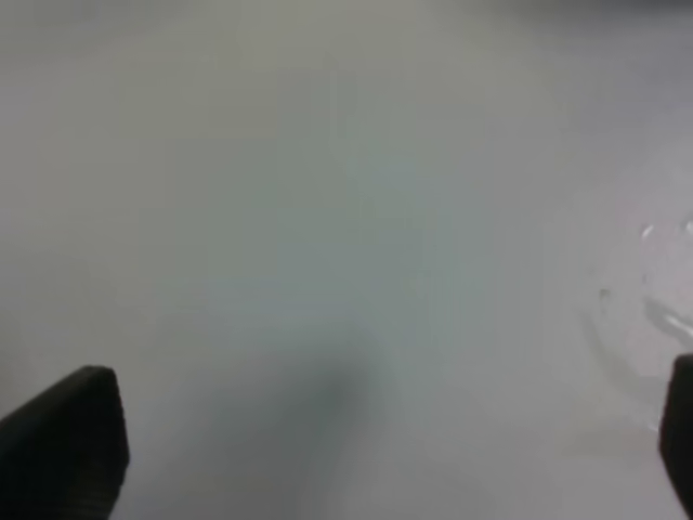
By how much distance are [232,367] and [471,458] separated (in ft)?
0.229

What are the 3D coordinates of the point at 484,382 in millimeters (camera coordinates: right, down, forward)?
(38, 35, 183)

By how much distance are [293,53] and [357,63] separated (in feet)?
0.063

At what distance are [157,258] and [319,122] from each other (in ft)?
0.199

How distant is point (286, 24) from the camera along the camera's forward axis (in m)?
0.196

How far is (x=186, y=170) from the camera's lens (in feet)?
0.621

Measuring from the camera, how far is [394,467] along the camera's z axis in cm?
17.8

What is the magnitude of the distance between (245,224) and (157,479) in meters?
0.072

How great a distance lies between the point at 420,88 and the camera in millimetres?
195

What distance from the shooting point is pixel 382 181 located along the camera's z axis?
0.191 metres

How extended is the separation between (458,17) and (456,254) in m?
0.071

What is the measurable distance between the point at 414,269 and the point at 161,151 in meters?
0.080

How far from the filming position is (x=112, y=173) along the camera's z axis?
0.189 meters

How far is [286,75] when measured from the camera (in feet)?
0.639

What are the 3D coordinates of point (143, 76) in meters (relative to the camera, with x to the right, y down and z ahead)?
(-0.059, -0.053, 0.194)

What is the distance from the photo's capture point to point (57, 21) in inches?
7.68

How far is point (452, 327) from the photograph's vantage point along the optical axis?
0.185 metres

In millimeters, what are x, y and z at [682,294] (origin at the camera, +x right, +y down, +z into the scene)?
(96, 11, 189)
